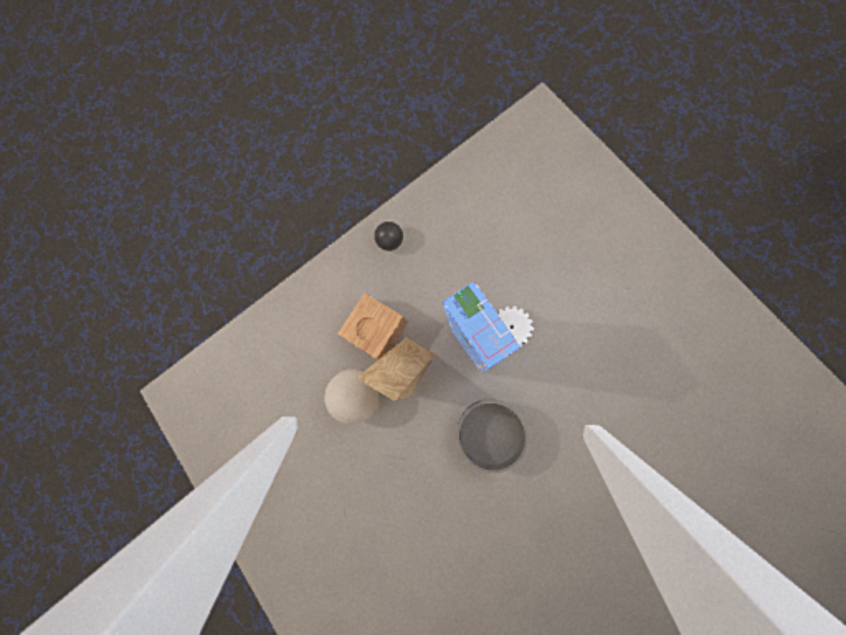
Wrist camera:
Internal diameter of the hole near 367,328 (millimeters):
29
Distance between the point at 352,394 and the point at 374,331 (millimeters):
82
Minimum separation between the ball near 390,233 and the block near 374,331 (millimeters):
68
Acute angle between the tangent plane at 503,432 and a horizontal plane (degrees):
0
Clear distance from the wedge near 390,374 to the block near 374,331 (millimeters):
8
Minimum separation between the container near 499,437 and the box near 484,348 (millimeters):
34
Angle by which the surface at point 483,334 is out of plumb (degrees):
90
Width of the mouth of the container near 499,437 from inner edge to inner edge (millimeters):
76
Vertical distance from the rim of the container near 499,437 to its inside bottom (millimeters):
30
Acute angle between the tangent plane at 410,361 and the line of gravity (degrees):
26
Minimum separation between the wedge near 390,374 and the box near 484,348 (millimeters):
36
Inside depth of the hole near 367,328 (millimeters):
7
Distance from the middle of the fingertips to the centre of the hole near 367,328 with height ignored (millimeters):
135
